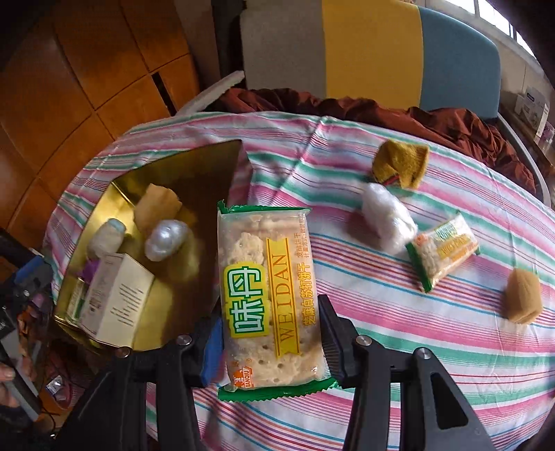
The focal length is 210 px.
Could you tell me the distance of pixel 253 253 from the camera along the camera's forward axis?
0.099 m

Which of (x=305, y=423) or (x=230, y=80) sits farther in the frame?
(x=230, y=80)

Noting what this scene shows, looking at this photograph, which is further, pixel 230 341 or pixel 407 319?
pixel 407 319

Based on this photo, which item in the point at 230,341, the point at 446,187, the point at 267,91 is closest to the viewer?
the point at 230,341

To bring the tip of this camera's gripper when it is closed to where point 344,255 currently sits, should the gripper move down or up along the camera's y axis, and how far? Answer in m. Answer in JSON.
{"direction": "up", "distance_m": 0.023}

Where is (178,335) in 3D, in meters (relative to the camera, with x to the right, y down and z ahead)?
(-0.097, 0.096, 0.188)

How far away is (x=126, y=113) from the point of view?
0.712 m

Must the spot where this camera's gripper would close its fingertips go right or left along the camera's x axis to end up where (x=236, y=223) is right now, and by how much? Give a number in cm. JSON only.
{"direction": "left", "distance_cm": 1.9}

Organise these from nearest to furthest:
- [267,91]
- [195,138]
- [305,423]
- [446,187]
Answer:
[305,423] → [446,187] → [195,138] → [267,91]

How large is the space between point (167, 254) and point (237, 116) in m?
0.324

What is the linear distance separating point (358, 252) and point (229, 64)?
1.097 m

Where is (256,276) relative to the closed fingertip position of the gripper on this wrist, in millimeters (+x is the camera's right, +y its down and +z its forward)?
(-9, -20, -33)

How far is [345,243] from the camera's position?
0.675ft

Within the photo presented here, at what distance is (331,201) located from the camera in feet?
0.775

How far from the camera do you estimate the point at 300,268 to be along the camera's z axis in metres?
0.099

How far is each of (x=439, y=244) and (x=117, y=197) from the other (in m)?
0.492

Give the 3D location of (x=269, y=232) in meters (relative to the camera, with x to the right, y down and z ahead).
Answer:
(-0.002, -0.004, 0.103)

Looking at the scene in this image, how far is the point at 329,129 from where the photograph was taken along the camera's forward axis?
31.5 cm

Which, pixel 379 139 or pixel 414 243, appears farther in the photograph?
pixel 379 139

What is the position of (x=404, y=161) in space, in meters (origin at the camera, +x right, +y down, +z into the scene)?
(0.146, -0.089, 0.191)

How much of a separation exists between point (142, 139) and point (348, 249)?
0.620 meters

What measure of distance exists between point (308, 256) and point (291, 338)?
40 mm

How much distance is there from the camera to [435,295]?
0.527 ft

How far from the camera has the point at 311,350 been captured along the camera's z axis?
0.092m

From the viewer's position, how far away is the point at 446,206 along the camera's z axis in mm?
207

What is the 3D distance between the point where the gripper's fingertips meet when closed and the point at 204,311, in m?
0.101
